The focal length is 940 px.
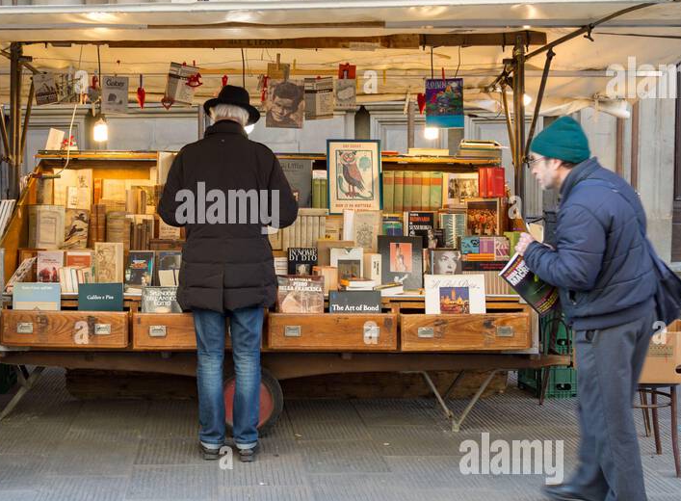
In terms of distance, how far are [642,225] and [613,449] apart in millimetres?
1024

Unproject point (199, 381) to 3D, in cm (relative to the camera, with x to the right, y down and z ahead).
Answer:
(-81, 75, 536)

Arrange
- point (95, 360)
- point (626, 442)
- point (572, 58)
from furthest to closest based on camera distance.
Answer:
1. point (572, 58)
2. point (95, 360)
3. point (626, 442)

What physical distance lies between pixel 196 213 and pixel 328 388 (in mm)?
2004

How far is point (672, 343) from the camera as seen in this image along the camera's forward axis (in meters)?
5.31

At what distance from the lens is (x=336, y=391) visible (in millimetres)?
6667

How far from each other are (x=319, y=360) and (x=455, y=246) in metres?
1.25

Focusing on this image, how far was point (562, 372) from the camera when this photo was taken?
707cm

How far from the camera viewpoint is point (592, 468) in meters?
4.68

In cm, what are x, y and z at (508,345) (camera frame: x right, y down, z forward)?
(98, 56, 573)

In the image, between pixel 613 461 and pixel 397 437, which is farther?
pixel 397 437

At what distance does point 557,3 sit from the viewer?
4.97 meters

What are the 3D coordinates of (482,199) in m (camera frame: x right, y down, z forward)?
(0.94, -0.34, 6.46)

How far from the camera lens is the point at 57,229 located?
6098mm

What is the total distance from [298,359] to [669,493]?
2.14 metres

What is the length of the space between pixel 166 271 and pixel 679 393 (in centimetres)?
396

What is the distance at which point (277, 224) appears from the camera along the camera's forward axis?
532 centimetres

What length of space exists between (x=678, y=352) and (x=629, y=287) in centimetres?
120

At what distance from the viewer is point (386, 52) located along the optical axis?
654cm

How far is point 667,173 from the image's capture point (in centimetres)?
1023

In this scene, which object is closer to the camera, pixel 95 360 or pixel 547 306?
pixel 547 306

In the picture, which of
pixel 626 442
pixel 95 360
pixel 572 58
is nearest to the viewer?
pixel 626 442

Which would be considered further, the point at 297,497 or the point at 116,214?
the point at 116,214
